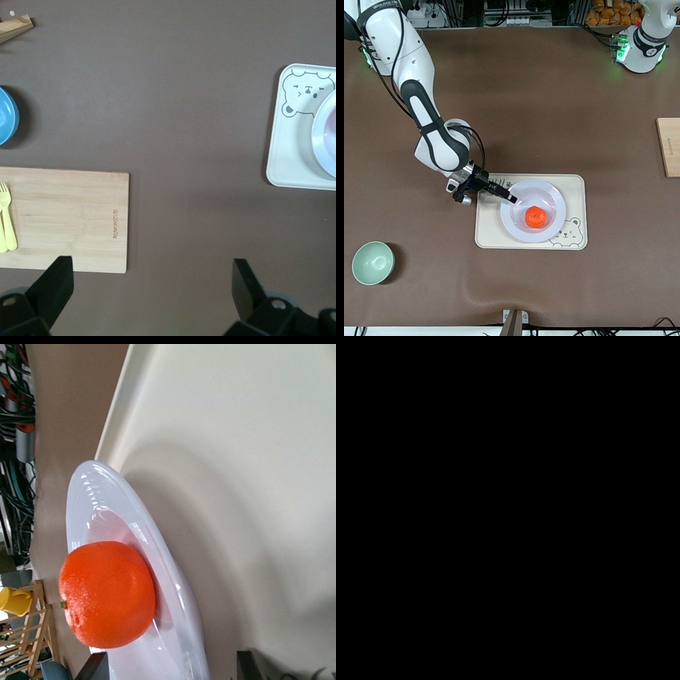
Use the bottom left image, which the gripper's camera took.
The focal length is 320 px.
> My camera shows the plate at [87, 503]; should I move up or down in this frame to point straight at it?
Up
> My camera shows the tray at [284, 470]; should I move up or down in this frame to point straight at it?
Up
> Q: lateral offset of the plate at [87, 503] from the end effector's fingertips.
Left by 6.2 centimeters
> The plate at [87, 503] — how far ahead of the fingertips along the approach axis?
Roughly 7.2 centimeters
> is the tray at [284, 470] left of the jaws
No
